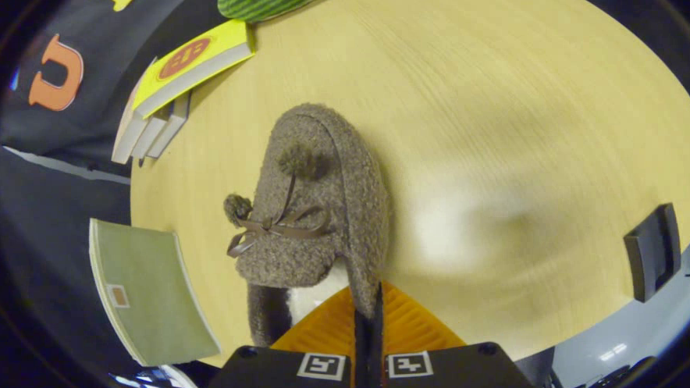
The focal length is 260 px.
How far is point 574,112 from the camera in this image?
5.43 inches

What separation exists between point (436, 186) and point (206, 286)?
380 millimetres

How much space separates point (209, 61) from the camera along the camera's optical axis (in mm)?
356

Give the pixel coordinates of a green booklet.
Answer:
[147,293]

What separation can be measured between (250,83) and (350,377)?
0.41m

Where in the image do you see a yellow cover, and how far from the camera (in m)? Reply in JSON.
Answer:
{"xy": [186, 67], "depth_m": 0.364}

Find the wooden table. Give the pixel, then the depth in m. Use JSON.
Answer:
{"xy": [522, 101], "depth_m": 0.163}

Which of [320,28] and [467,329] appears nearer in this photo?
[467,329]

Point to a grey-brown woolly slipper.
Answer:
(319, 211)

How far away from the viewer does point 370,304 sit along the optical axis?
4.63 inches

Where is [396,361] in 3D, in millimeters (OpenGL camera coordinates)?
(15, -63, -66)

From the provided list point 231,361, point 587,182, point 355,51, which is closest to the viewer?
point 231,361

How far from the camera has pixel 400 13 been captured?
0.23 meters

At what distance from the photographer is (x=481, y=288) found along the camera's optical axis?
17.0 centimetres

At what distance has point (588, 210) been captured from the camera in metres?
0.13

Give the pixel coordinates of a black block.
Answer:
(652, 250)

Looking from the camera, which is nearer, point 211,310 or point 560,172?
point 560,172

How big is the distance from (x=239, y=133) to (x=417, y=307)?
0.33m

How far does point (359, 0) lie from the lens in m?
0.27

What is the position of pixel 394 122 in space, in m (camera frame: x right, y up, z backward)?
(0.044, 0.073, -0.219)

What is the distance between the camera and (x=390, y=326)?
0.10 meters

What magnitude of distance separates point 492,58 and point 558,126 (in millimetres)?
96
